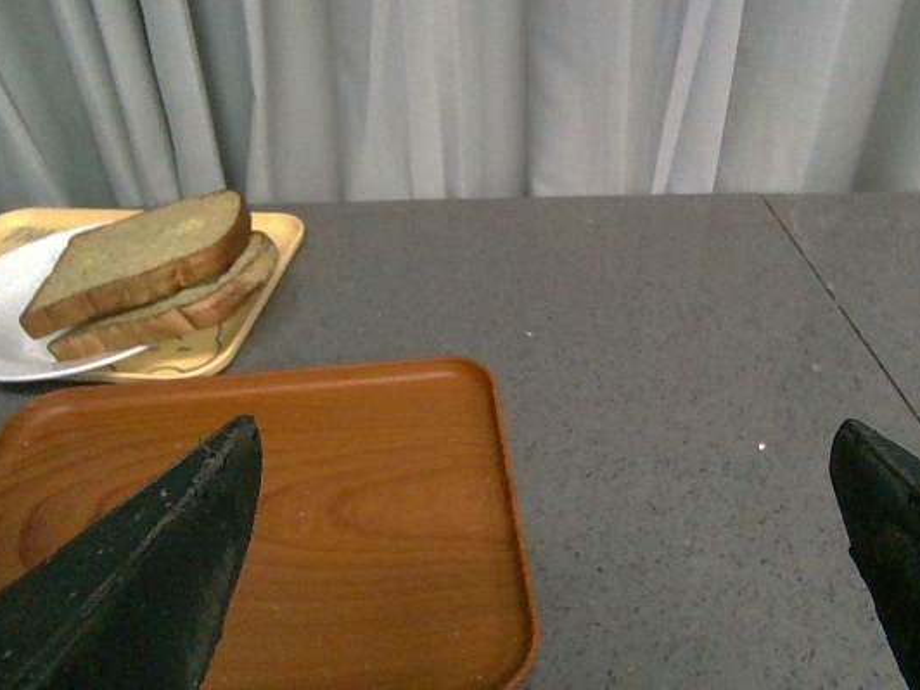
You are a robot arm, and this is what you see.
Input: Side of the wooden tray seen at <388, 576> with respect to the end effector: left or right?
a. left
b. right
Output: a
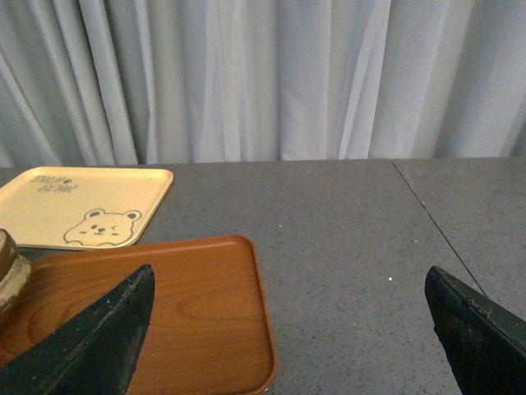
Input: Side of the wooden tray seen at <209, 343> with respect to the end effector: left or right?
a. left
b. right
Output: a
